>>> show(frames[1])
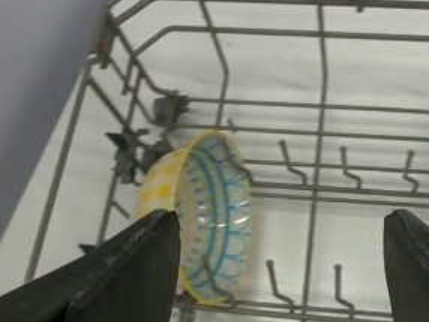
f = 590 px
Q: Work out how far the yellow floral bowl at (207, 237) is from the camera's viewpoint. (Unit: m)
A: 0.463 metres
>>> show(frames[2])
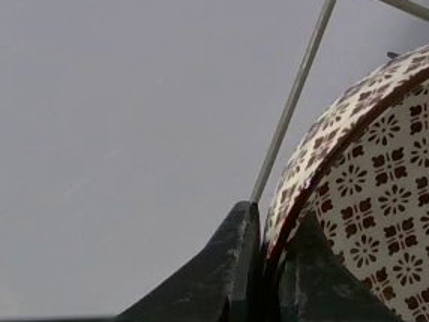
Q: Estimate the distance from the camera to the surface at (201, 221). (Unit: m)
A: 0.472 metres
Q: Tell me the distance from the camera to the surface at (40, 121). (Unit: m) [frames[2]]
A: 0.402 metres
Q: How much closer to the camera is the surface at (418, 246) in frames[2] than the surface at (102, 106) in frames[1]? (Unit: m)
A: 0.399 metres
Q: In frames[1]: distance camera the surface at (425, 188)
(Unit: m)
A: 0.459 metres
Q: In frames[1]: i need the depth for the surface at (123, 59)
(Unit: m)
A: 0.584 metres
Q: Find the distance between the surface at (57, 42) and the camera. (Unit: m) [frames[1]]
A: 0.585 metres
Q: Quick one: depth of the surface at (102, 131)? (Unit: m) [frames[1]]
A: 0.555 metres
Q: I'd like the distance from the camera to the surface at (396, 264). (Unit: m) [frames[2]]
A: 0.166 metres
